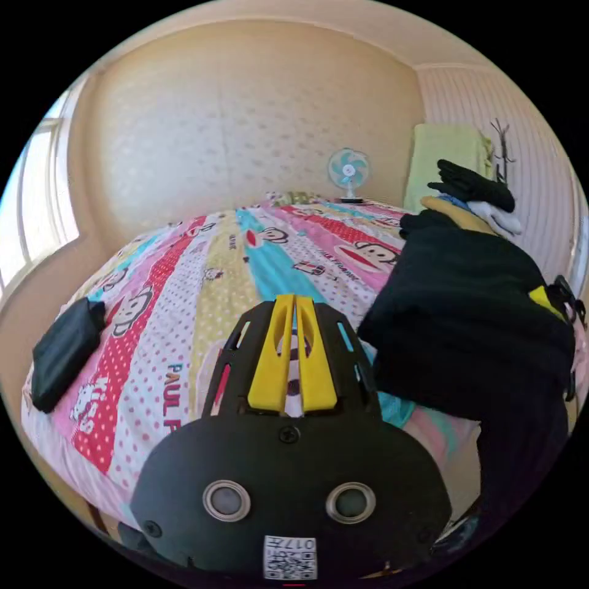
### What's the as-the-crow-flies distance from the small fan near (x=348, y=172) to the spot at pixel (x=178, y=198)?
Somewhere around 1319 millimetres.

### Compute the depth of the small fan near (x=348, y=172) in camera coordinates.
Approximately 1069 millimetres.

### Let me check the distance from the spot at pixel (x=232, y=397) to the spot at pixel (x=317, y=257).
Roughly 401 millimetres in a straight line.

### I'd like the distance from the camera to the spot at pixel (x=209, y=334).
231 millimetres from the camera.

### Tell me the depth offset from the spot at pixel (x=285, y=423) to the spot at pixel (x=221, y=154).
It's 888 millimetres deeper.

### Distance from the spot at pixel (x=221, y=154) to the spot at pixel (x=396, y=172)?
That's roughly 1637 millimetres.

